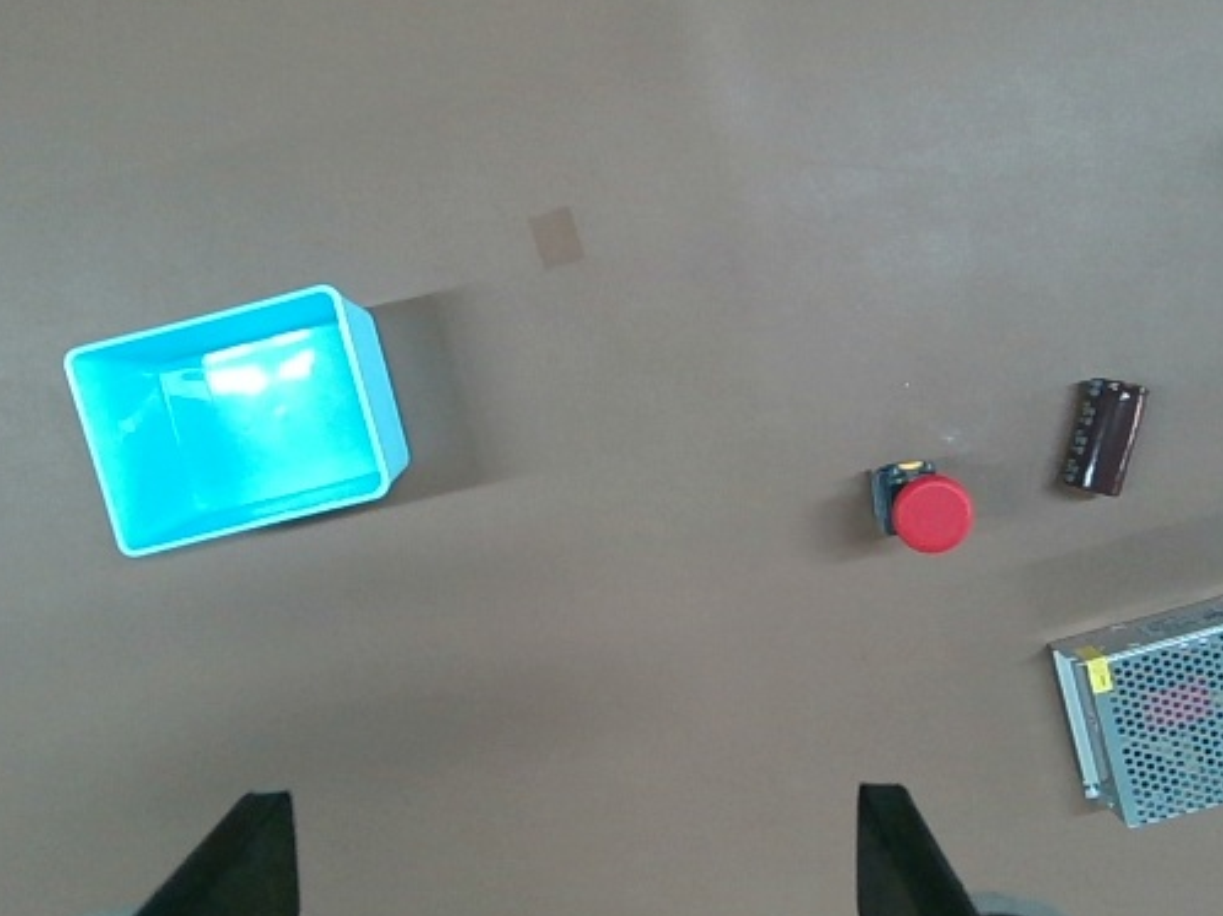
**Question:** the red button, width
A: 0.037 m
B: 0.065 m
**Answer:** A: 0.037 m

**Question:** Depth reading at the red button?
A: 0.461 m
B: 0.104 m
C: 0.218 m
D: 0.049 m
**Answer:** A: 0.461 m

